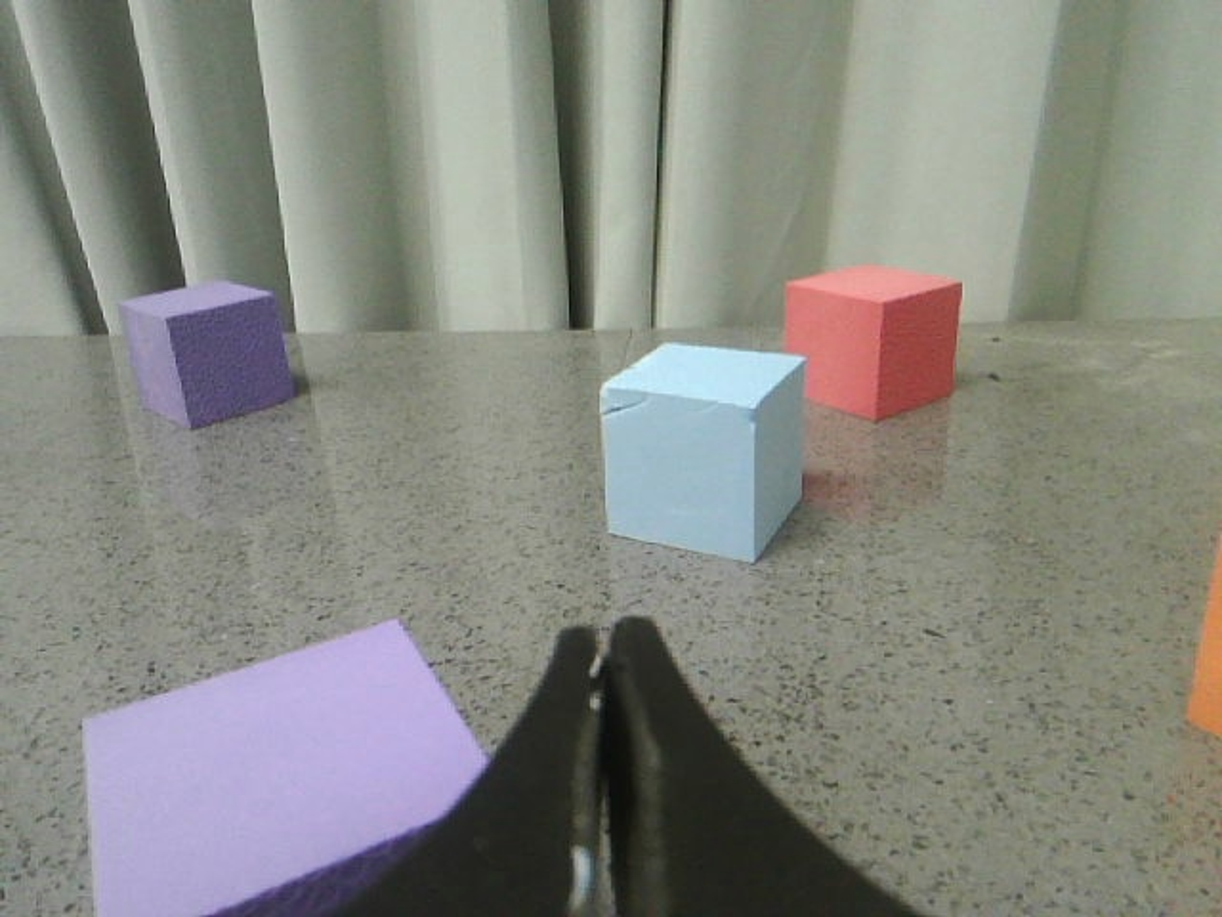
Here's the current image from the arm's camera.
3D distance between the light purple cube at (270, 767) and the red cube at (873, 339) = 354 mm
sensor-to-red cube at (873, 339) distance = 447 mm
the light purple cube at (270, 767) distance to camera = 162 mm
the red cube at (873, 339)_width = 84 mm
